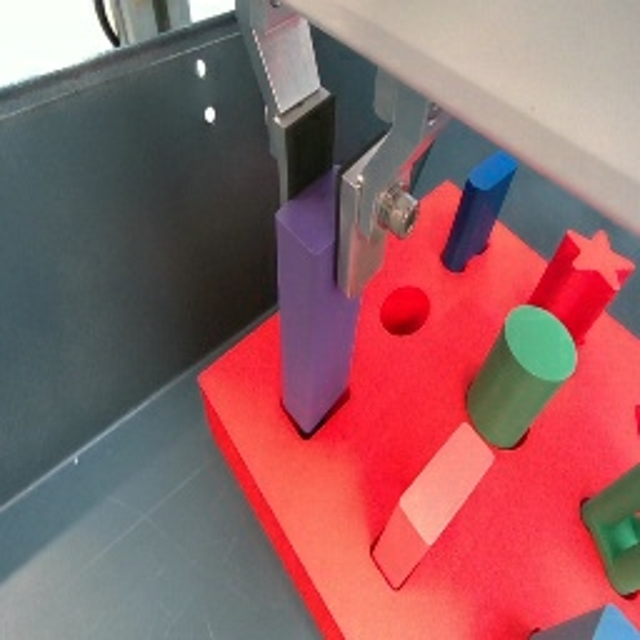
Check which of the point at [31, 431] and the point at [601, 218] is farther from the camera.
The point at [601, 218].
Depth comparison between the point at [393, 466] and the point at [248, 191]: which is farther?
The point at [248, 191].
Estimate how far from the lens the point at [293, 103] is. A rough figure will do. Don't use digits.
Thirteen centimetres.
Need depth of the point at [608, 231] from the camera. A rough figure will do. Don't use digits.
Twenty-eight centimetres.
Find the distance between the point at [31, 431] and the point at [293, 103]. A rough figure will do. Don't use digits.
Twenty-one centimetres.
